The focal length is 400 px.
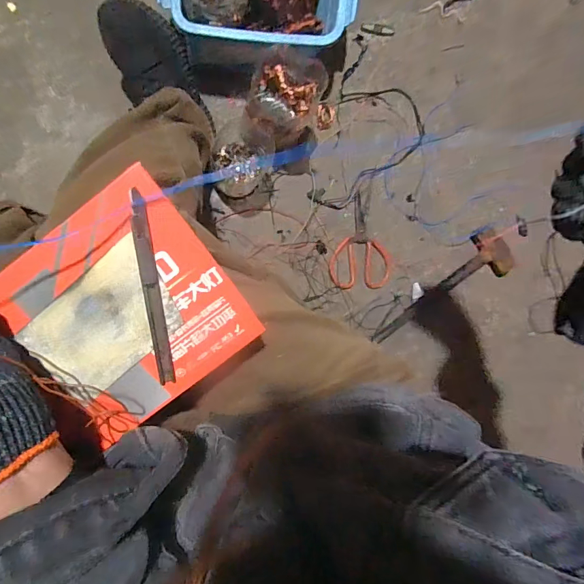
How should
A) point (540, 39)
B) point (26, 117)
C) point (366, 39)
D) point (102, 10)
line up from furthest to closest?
point (540, 39) > point (366, 39) > point (26, 117) > point (102, 10)

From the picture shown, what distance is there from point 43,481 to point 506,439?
89.5cm

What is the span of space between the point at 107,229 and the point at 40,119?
628mm

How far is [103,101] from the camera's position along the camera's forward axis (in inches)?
28.38

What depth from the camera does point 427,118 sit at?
0.838 m

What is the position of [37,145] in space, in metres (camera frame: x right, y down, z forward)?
(-0.482, -0.276, 0.693)

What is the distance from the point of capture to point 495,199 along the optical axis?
864 mm

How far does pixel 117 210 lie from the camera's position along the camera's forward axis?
242 millimetres

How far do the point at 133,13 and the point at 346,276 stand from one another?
565mm

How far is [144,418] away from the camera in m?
0.292

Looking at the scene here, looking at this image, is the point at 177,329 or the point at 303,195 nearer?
the point at 177,329

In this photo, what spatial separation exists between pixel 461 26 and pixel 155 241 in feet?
2.754

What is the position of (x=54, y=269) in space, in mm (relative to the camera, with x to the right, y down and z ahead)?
(-158, -15, 240)

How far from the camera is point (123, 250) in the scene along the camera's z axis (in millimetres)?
250

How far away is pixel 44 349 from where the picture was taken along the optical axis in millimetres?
254

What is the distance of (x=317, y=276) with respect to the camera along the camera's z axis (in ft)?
2.663

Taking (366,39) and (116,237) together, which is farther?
(366,39)

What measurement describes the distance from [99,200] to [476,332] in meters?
0.825

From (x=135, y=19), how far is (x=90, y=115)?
212 mm

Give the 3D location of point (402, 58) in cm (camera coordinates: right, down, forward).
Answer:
(19.3, -43.2, 82.5)

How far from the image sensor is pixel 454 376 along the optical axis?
0.866 m

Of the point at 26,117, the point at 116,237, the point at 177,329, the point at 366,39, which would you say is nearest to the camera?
the point at 116,237
